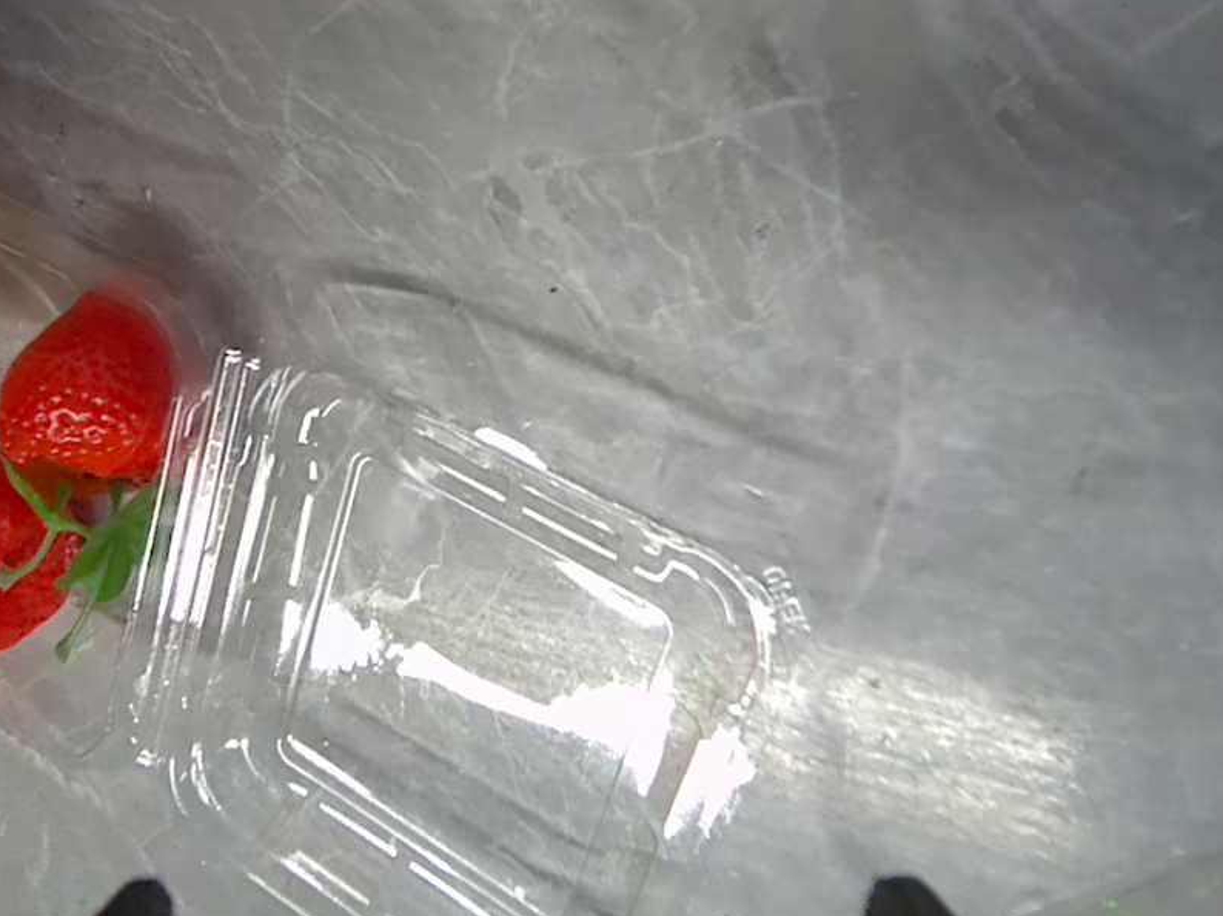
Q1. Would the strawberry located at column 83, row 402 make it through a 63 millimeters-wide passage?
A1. Yes

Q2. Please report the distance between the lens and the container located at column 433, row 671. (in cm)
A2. 21.1 centimeters

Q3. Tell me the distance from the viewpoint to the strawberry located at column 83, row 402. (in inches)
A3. 7.7 inches

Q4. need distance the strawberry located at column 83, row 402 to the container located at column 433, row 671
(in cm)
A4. 8.4 centimeters

